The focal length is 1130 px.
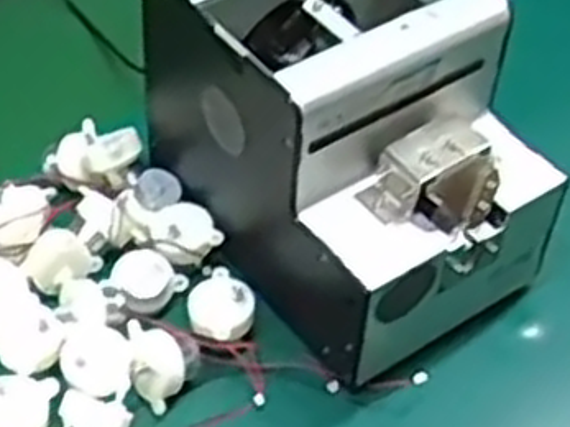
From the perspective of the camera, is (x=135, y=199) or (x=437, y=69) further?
(x=135, y=199)

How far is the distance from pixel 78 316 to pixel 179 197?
91 mm

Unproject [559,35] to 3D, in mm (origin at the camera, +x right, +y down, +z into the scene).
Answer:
(276, -179, 1152)

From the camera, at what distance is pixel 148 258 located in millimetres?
559

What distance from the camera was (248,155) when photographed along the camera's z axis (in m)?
0.526

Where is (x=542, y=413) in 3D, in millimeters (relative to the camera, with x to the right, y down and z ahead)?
(124, 96, 547)

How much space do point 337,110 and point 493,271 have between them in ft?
0.452

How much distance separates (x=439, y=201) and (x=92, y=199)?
0.598 ft

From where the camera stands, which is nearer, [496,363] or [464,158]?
[464,158]

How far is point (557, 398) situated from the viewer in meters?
0.555

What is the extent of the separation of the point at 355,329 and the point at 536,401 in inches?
4.18

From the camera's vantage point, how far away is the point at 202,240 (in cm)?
57.1

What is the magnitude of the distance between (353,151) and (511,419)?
0.149 m

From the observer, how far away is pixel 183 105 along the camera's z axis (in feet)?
1.853

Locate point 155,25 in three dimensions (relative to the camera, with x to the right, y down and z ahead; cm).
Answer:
(-6.3, -9.1, 54.6)

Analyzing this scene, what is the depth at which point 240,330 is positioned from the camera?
543mm

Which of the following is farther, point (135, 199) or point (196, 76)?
point (135, 199)

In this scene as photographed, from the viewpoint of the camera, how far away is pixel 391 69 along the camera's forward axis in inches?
19.46

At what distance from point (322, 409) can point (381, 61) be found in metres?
0.166

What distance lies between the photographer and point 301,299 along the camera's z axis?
53.7 cm

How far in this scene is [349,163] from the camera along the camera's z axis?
53.4 centimetres
